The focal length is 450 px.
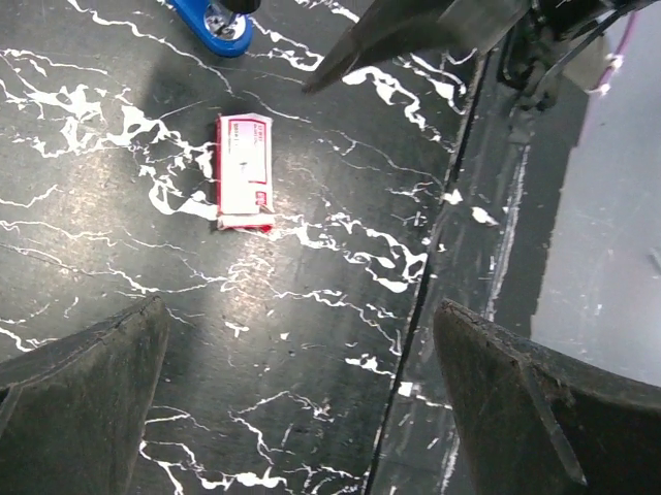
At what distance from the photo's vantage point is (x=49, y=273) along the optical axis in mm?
254

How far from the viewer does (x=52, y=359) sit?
0.087 m

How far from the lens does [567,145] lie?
1.494ft

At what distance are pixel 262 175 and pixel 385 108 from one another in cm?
13.2

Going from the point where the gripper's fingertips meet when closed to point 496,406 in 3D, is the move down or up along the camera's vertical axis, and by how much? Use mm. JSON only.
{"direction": "down", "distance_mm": 18}

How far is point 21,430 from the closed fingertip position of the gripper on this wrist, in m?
0.089

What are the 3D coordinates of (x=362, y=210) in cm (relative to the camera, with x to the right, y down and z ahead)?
(2.4, -2.8, 34.9)

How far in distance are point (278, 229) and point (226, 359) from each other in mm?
96

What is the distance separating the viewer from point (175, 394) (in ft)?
0.915

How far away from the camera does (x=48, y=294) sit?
25.3 centimetres

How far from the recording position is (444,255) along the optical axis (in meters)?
0.384

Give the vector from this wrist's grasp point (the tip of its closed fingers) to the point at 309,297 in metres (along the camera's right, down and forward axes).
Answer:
(-0.005, 0.017, 0.176)

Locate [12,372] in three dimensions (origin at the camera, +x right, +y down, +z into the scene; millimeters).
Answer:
(-60, 24, 80)

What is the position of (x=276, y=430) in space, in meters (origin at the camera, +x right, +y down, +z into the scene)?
(-0.038, 0.127, 0.305)

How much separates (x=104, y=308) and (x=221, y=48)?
7.48 inches

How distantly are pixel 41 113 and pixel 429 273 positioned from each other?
300 millimetres

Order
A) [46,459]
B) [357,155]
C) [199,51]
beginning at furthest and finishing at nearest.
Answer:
[357,155], [199,51], [46,459]

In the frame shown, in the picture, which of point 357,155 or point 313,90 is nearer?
point 313,90

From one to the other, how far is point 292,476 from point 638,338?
39.5cm

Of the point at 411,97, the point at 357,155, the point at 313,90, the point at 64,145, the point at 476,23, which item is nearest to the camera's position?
the point at 476,23

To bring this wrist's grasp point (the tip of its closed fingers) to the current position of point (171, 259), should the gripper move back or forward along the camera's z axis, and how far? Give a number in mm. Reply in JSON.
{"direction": "forward", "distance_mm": 137}

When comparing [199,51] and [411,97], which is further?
[411,97]

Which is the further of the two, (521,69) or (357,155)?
(521,69)

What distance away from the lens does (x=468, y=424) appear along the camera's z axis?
0.120m

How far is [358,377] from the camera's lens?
1.101ft

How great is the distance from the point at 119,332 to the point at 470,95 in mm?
382

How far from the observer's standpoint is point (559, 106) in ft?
1.494
